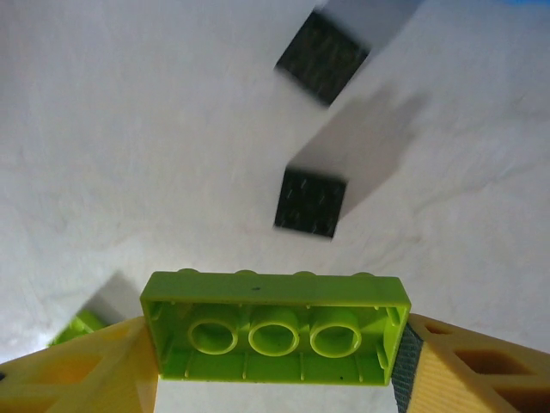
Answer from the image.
Q1. In pixel coordinates where y counts downward from the top row, which of the lime-green brick at (245,326) or the black cube at (312,197) has the larger y value?
a: the lime-green brick b: the black cube
A1. a

Q2. To make the black cube at (312,197) as far from the camera as the lime-green brick at (245,326), which way would the black cube at (312,197) need to move, toward the camera or away from the camera?
a: away from the camera b: toward the camera
A2. b

Q3. Suppose a leash fixed at the camera lets a toy go as far as the black cube at (312,197) at most. Could the toy get to the lime-green brick at (245,326)?
a: yes b: no
A3. a

Q4. If a scanner read this picture from top to bottom, which of the lime-green brick at (245,326) or the black cube at (312,197) would get scanned last?
a: the lime-green brick b: the black cube
A4. a

